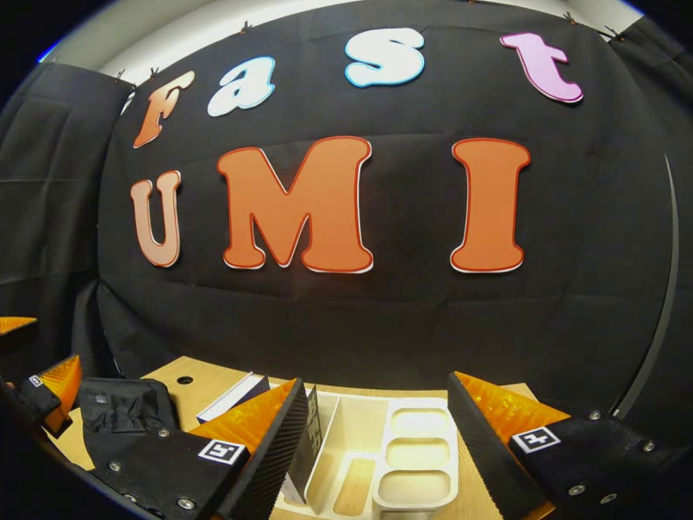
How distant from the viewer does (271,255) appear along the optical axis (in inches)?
22.84

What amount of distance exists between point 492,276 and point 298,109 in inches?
22.52

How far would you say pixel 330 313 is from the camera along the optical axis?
601 millimetres

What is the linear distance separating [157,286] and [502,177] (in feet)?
3.184

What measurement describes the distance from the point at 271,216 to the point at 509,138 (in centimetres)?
52.0

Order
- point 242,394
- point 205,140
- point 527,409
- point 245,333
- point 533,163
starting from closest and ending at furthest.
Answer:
point 527,409 < point 242,394 < point 533,163 < point 205,140 < point 245,333

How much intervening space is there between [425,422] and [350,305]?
0.327 metres

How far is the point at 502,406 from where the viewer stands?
9.2 cm

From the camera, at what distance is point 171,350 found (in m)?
0.809

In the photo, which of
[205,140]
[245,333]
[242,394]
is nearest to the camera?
[242,394]

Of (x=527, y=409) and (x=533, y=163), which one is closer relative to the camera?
(x=527, y=409)

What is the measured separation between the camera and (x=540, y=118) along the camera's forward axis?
15.99 inches

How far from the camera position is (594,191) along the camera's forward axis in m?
0.413

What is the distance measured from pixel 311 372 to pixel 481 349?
0.438 meters

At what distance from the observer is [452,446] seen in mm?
249

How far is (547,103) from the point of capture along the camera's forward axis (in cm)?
39.2

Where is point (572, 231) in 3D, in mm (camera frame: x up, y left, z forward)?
(70, -485, 446)

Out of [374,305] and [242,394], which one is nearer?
[242,394]

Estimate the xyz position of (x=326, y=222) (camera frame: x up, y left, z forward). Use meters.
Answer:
(0.081, 0.040, 0.533)

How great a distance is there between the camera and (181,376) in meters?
0.668

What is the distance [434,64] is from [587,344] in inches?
33.98

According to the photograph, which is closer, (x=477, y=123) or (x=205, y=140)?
(x=477, y=123)

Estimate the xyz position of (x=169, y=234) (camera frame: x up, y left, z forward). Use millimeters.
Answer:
(78, 480, 634)
